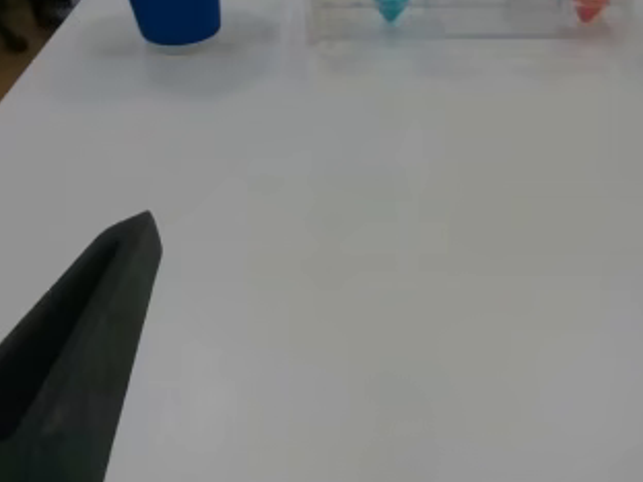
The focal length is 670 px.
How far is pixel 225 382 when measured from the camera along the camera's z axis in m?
0.276

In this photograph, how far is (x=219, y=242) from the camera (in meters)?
0.341

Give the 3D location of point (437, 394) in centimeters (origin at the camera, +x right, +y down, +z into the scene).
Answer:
(4.8, 6.2, 26.5)

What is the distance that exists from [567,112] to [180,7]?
0.893 feet

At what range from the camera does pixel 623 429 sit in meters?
0.247

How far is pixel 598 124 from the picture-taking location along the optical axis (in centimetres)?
40.6

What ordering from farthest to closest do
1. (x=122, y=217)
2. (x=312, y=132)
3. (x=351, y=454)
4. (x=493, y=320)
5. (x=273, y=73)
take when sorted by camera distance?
1. (x=273, y=73)
2. (x=312, y=132)
3. (x=122, y=217)
4. (x=493, y=320)
5. (x=351, y=454)

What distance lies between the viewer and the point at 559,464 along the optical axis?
23.8 centimetres

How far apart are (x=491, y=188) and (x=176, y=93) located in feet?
0.726

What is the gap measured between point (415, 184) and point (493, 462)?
17.1 centimetres

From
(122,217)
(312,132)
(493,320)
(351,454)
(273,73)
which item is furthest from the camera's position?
(273,73)

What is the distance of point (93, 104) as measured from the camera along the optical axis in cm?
44.8

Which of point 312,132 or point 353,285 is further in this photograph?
point 312,132

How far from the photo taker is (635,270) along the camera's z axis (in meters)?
0.311

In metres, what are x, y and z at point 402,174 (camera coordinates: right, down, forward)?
(0.047, -0.038, 0.377)

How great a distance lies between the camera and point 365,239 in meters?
0.336

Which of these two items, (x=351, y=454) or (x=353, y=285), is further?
(x=353, y=285)

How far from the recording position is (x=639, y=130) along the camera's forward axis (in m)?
0.400

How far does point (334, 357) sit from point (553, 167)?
7.16 inches

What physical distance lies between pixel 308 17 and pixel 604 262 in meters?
0.297

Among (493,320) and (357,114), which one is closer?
(493,320)

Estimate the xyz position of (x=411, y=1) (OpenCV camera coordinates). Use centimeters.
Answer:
(7.1, -18.7, 52.1)

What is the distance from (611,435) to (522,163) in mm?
179
